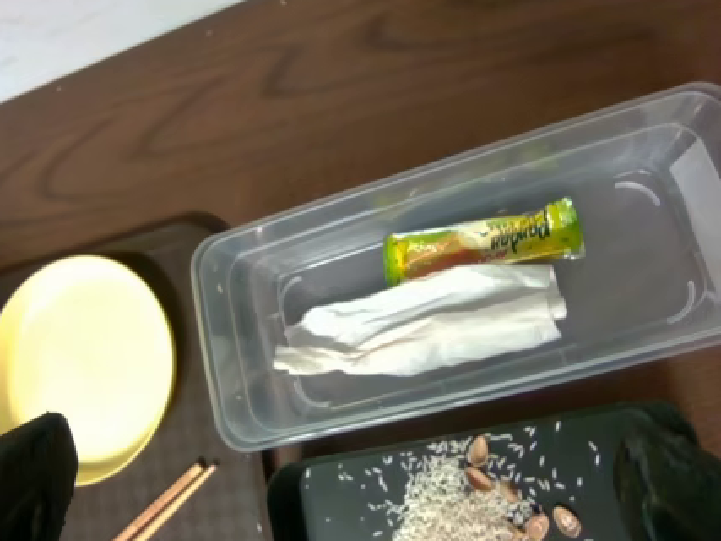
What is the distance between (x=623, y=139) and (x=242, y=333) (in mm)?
277

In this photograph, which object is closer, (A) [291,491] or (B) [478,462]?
(B) [478,462]

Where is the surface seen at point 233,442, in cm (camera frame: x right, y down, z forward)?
(-8.1, 10.9, 34.6)

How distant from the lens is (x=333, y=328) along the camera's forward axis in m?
0.391

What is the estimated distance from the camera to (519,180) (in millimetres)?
376

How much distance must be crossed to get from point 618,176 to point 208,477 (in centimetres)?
37.1

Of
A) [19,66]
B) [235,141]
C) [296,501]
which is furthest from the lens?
[19,66]

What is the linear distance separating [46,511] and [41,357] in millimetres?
451

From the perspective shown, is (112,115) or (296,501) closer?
(296,501)

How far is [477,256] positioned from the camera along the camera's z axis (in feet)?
1.219

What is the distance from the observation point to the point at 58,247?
1.604ft

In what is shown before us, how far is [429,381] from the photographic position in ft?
1.257

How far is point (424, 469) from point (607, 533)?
0.391 feet

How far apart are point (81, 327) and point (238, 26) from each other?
29.9 cm

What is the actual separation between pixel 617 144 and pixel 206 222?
1.021 ft

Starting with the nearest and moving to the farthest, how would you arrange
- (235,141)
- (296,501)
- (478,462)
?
(478,462) < (296,501) < (235,141)

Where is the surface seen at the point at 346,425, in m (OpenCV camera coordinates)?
(-0.010, 0.108, 0.385)

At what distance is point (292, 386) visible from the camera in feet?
1.339

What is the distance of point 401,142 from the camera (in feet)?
1.399

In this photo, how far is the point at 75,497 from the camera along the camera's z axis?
444 mm

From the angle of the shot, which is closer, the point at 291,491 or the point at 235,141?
the point at 291,491

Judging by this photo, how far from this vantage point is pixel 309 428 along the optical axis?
15.42 inches

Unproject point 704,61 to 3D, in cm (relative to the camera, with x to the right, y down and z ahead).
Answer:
(23.9, -14.5, 38.4)
